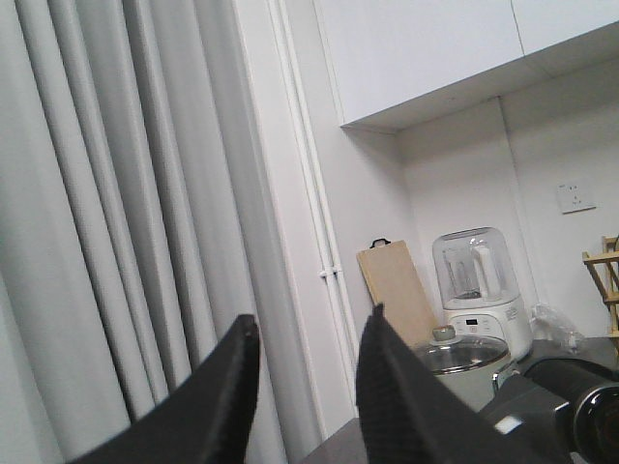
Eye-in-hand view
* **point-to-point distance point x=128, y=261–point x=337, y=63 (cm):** 89.5
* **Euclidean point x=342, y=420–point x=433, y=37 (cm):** 96.9
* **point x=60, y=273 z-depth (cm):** 70.2
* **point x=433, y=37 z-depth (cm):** 123.7
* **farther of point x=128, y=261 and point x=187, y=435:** point x=128, y=261
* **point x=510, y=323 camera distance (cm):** 125.1
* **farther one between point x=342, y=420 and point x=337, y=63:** point x=337, y=63
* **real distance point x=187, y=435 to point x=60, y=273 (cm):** 72.7
